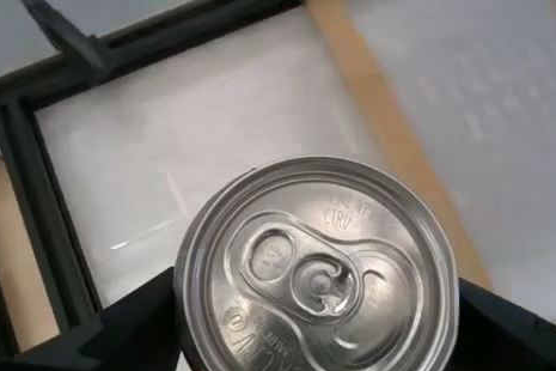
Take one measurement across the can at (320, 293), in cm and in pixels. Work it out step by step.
Real span ≈ 6.1 cm
Endpoints: (176, 293), (457, 293)
Span in the image = 457 - 176 = 281 px
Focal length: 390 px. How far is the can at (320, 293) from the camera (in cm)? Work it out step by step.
Depth = focal length × real span / span in the image = 390 × 6.1 / 281 = 8.5 cm
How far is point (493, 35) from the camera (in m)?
0.269
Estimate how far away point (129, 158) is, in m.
0.261
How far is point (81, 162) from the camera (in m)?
0.261
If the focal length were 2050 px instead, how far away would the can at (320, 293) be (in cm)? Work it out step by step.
Depth = focal length × real span / span in the image = 2050 × 6.1 / 281 = 44.5 cm
